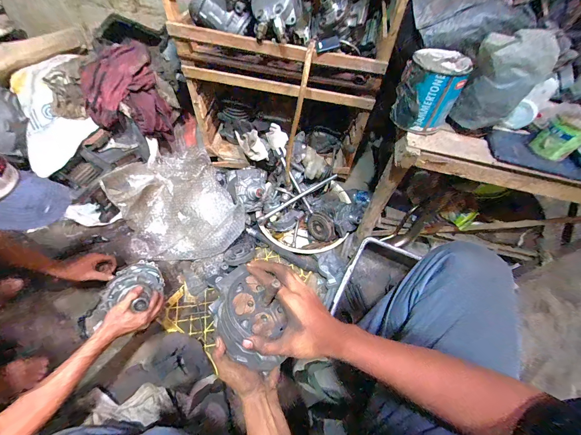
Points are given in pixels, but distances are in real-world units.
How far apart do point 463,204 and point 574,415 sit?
61.9 cm

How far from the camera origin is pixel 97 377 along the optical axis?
676mm

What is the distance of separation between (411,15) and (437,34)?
0.075m

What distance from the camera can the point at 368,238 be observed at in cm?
70.7

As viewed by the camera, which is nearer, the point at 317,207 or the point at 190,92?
the point at 190,92

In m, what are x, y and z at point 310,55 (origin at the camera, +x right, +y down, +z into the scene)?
(0.050, -0.412, 0.648)

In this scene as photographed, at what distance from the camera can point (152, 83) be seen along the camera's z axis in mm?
860

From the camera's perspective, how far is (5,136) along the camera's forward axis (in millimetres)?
850

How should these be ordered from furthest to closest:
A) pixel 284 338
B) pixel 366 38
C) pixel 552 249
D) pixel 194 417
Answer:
1. pixel 552 249
2. pixel 366 38
3. pixel 194 417
4. pixel 284 338

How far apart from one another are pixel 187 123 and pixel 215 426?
3.437 feet

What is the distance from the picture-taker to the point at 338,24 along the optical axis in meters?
0.659

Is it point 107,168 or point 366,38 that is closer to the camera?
point 366,38

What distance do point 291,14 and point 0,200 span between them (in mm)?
688

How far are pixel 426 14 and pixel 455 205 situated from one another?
0.513 metres

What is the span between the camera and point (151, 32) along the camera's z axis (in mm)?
891

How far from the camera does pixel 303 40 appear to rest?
690 millimetres

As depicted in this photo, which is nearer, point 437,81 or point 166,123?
point 437,81

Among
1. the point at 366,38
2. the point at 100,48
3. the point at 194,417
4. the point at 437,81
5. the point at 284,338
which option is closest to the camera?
the point at 284,338

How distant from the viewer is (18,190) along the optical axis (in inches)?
15.72

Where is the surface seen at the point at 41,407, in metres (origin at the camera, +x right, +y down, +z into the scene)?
(-0.460, 0.352, 0.471)

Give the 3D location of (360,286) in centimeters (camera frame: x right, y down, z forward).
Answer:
(22.1, 21.6, 80.0)

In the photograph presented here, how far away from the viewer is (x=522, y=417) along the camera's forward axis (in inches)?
10.98

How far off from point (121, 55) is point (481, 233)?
129.4 centimetres
